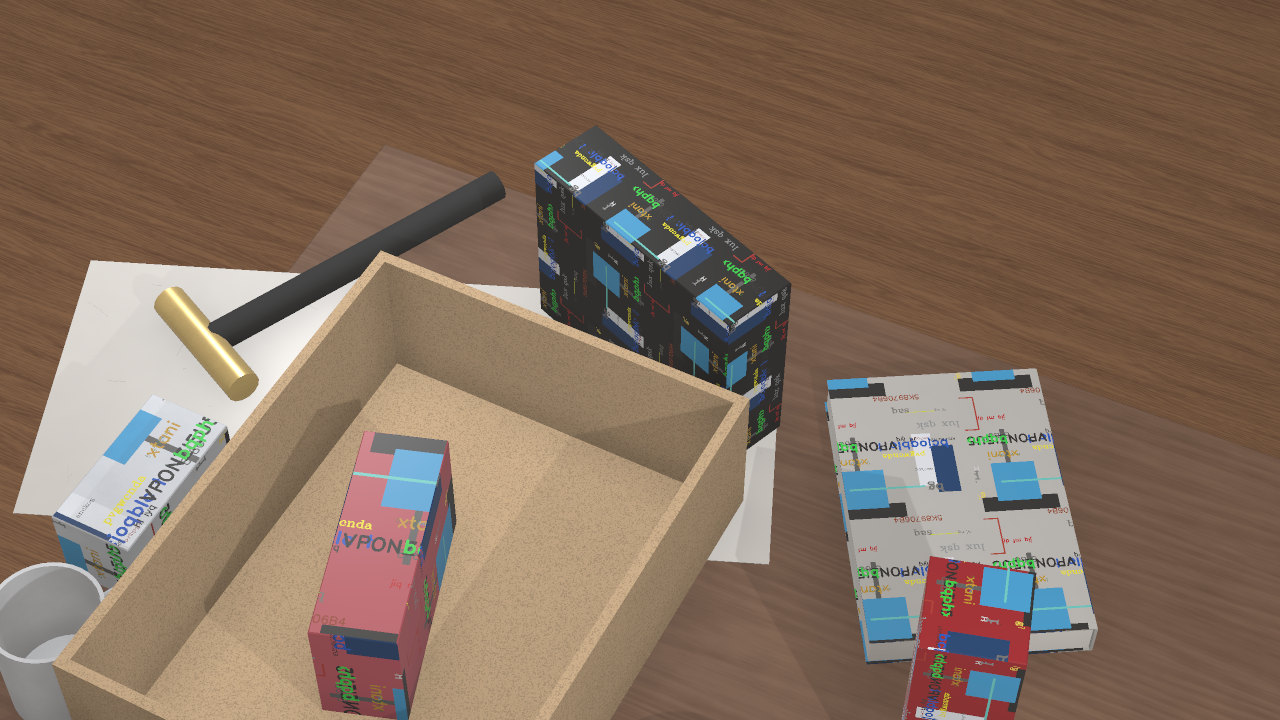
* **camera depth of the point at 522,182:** 2.80 m
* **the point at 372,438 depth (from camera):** 1.62 m
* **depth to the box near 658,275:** 1.65 m
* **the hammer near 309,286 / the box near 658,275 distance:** 0.32 m
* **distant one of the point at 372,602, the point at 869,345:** The point at 869,345
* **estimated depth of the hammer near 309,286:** 1.82 m
